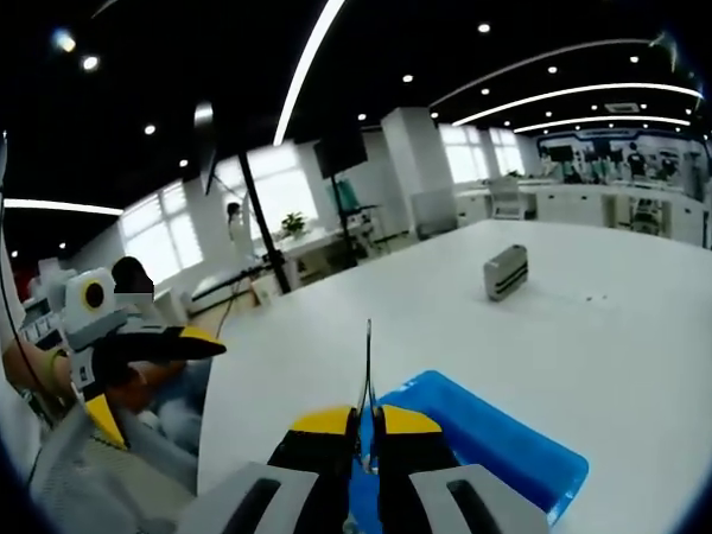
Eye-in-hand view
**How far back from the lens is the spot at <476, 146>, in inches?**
186.7 inches, roughly.

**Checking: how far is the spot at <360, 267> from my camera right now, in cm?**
It's about 82.3 centimeters away.

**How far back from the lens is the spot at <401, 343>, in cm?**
Roughly 34.9 centimeters from the viewpoint.

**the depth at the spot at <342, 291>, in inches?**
The spot at <342, 291> sits about 25.5 inches away.

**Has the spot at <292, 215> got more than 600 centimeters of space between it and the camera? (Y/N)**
N

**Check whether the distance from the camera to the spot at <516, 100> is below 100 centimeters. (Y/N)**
N

